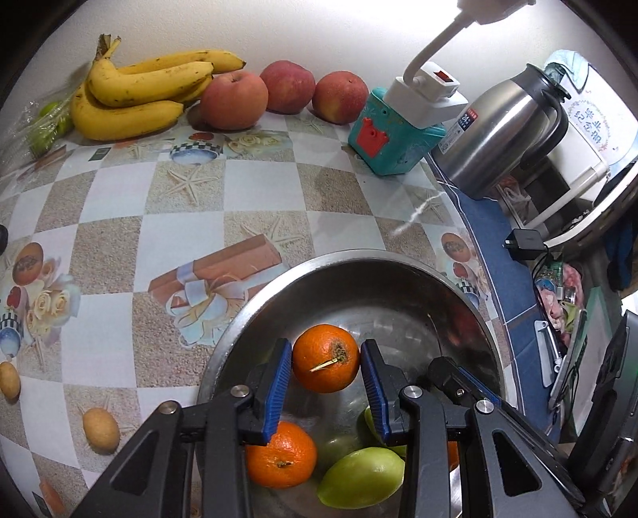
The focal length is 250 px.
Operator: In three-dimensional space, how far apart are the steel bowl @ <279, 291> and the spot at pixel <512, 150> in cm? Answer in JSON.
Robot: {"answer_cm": 39.5}
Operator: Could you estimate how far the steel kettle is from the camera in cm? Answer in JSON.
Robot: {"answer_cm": 23.3}
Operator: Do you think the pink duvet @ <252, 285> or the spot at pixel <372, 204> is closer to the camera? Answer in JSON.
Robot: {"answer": null}
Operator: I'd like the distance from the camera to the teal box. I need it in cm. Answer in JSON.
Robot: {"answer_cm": 21.8}
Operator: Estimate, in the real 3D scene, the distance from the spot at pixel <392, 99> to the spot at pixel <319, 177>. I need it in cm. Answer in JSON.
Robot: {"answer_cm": 10.6}
